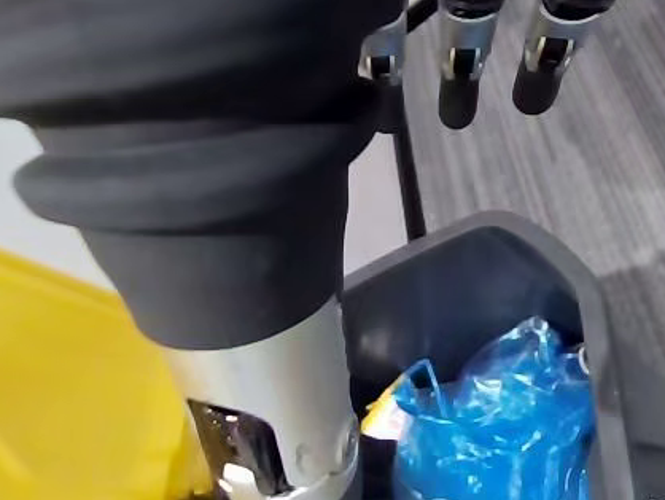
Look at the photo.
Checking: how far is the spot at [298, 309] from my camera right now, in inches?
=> Roughly 2.7 in from the viewpoint.
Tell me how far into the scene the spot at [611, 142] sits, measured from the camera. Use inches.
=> 23.6 in.
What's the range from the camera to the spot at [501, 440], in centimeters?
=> I'd estimate 32.0 cm.
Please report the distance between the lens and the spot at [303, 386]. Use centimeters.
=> That's 7.8 cm.
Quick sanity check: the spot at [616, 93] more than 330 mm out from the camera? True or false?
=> True.
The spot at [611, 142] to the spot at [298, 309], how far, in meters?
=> ~0.668 m
